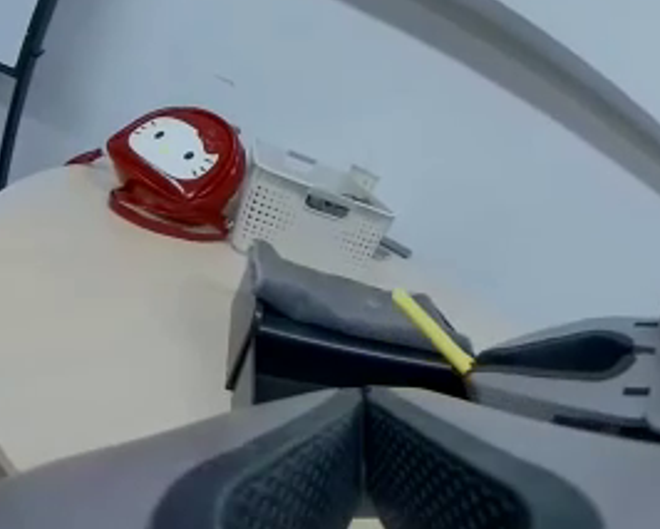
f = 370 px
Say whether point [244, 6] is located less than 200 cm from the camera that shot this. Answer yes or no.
yes

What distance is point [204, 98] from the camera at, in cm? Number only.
94.0

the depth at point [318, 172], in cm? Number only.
85.2

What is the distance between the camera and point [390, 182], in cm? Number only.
106.9

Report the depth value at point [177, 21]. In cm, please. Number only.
85.0

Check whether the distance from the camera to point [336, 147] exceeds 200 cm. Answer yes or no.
no

